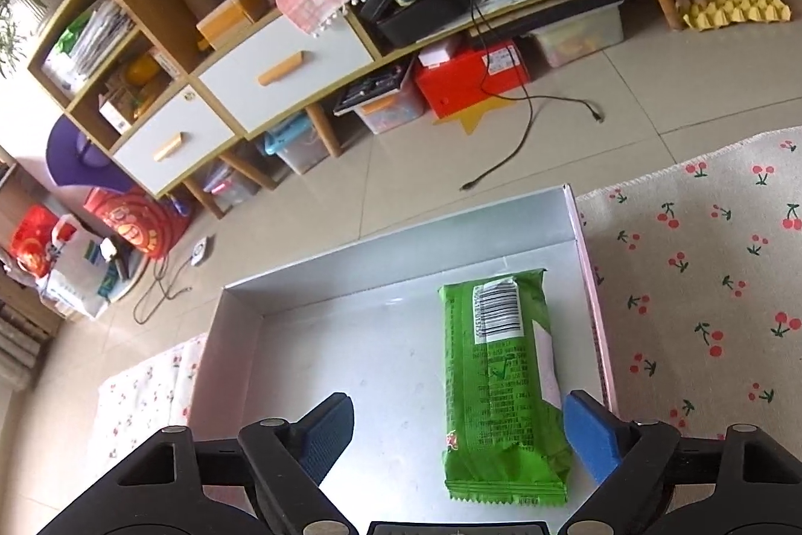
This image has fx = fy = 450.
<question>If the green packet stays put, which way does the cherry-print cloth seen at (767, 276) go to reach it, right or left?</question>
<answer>Left.</answer>
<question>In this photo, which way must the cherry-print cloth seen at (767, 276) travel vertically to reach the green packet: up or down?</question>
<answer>Down.</answer>
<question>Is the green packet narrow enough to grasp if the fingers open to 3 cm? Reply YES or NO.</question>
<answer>NO.</answer>
